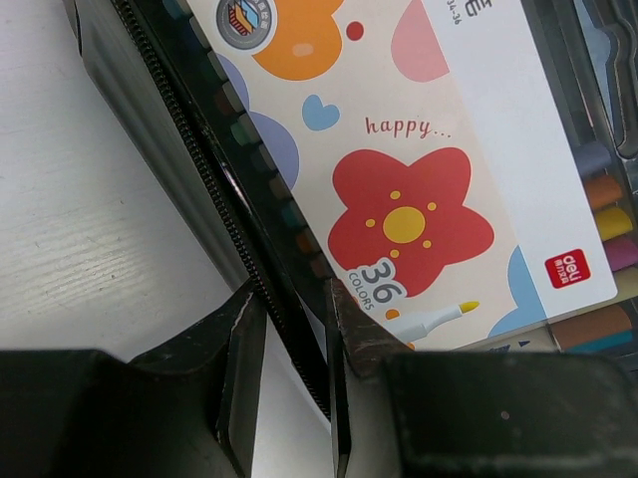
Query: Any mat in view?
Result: no
